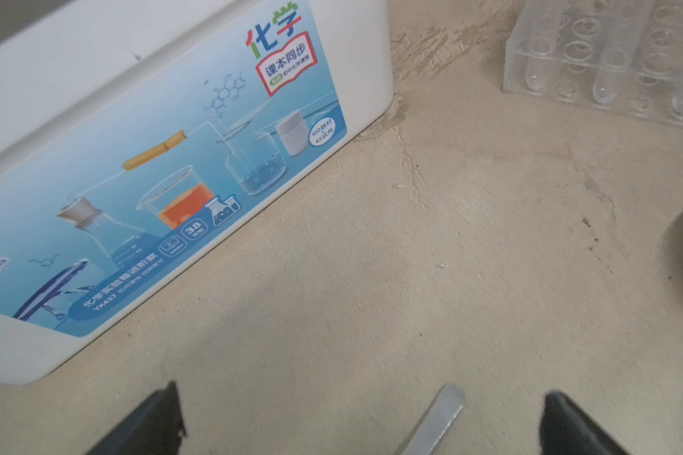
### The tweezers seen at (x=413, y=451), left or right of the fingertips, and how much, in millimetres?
24 millimeters right

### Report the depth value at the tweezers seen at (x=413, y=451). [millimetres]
169 millimeters

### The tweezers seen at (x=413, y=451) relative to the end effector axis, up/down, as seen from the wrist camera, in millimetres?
82 millimeters down

